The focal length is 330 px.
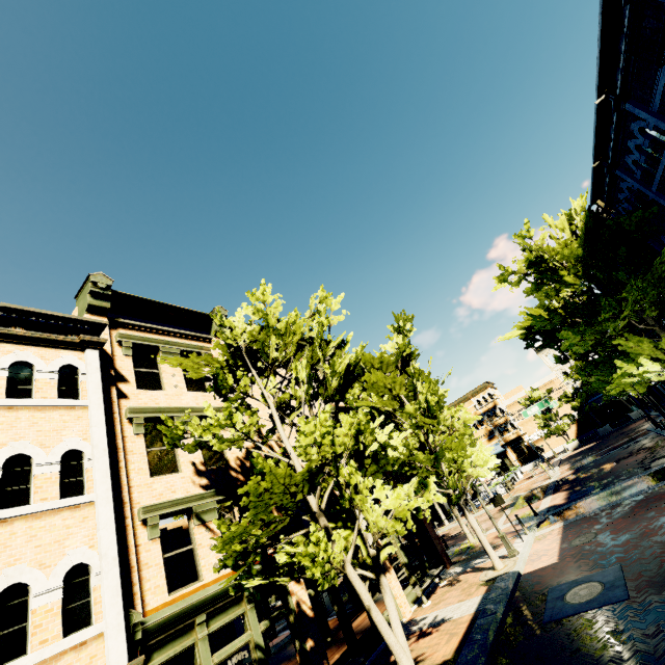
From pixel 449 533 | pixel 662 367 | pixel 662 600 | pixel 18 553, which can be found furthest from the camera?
pixel 449 533

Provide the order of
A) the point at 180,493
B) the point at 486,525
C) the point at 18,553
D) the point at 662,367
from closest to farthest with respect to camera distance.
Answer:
1. the point at 18,553
2. the point at 180,493
3. the point at 662,367
4. the point at 486,525

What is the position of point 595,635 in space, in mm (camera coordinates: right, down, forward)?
(5415, 6227, 6836)

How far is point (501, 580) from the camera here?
11.8 metres

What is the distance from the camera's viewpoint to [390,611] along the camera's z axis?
7715 millimetres

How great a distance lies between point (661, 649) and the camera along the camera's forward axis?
5660 mm

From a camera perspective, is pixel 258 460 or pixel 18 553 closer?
pixel 18 553

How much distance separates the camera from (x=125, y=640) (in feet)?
21.5

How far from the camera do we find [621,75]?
10469mm

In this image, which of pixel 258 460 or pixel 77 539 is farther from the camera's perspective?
pixel 258 460

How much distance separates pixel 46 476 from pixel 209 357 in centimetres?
429

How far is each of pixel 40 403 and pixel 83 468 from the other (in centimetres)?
189

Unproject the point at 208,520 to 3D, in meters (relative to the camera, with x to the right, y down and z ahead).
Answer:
(-3.76, 5.68, 10.08)

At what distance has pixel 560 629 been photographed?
7.64 metres

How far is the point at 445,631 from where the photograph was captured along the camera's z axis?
10.3 meters

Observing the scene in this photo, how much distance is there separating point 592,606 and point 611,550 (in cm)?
328

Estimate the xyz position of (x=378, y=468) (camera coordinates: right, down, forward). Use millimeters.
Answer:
(1256, 3683, 9031)

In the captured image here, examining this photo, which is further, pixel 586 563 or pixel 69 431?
pixel 586 563

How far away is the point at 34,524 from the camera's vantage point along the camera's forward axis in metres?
6.78

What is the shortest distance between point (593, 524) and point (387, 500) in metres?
10.8

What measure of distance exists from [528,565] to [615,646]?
22.6 ft

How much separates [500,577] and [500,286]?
1104 cm

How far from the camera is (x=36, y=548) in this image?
259 inches
